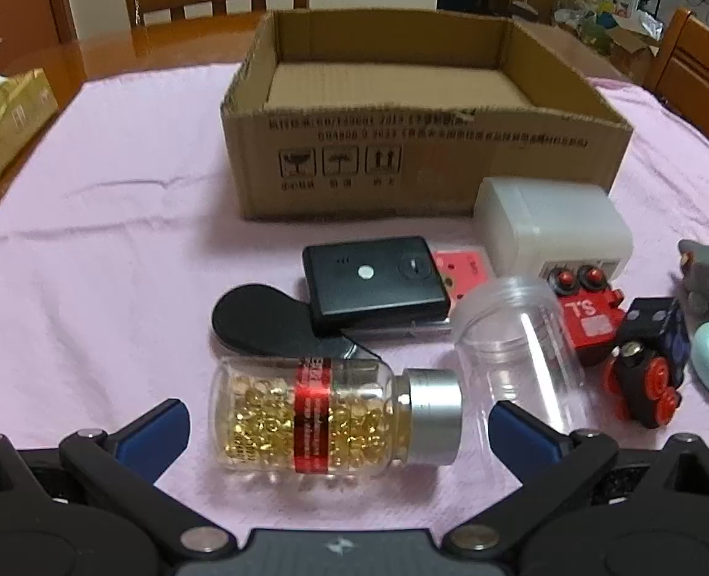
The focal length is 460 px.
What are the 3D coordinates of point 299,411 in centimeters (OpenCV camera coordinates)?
(-1.9, 4.3, 15.4)

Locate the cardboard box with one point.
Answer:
(425, 152)

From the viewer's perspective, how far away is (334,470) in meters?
0.159

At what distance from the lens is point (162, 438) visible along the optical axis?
4.50 inches

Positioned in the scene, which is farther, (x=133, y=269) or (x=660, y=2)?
(x=660, y=2)

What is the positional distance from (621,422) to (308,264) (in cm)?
18.0

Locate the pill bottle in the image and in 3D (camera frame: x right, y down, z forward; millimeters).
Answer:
(332, 417), at (-7, 45, 154)

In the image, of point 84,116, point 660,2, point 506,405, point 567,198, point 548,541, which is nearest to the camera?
point 548,541

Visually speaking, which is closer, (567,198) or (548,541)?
(548,541)

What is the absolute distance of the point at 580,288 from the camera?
220 mm

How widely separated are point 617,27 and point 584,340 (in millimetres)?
3460

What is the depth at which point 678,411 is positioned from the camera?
199mm

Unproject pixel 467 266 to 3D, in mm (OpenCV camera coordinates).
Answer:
(62, -12, 249)

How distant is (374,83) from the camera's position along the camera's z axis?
39.7 centimetres

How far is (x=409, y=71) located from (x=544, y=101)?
14.0 centimetres

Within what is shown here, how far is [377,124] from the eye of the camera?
0.769 feet

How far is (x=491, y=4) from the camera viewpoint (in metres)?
3.329

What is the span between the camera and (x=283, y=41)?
0.411 meters

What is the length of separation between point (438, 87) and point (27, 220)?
1.228 ft
